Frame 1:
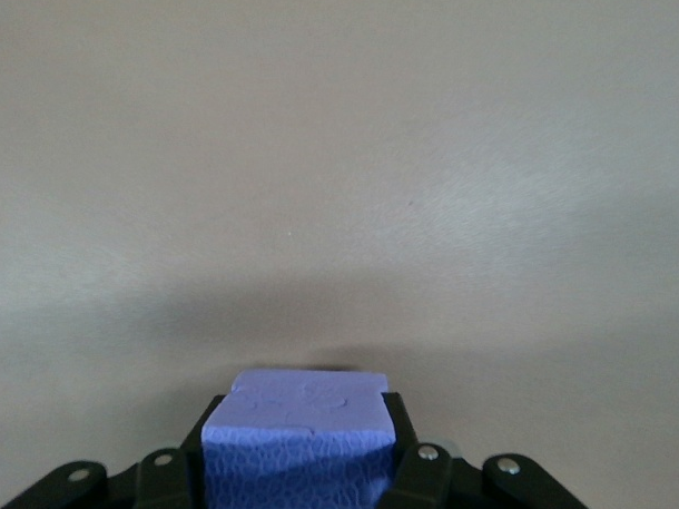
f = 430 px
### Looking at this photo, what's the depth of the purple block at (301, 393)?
14.9 cm

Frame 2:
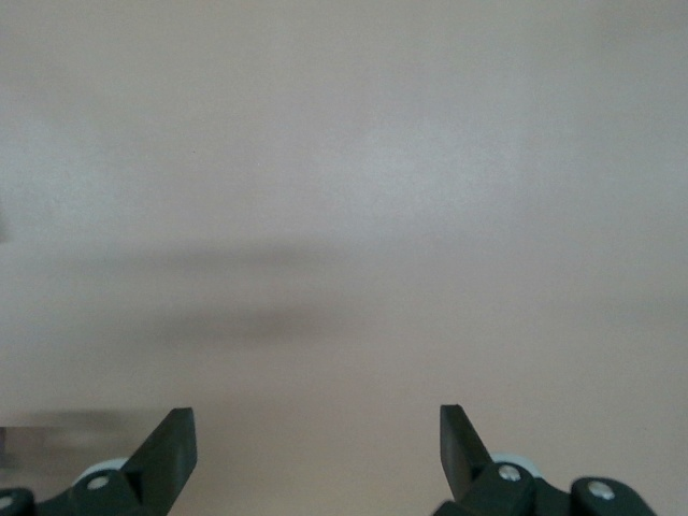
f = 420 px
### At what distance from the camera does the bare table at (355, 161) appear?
52.6 cm

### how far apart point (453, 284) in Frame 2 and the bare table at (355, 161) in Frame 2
20.4 cm

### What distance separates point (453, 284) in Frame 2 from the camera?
54.8 cm

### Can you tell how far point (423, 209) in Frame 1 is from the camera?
20.7 cm

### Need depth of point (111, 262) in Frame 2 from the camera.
54.2 cm

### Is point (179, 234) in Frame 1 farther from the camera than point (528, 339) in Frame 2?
nope

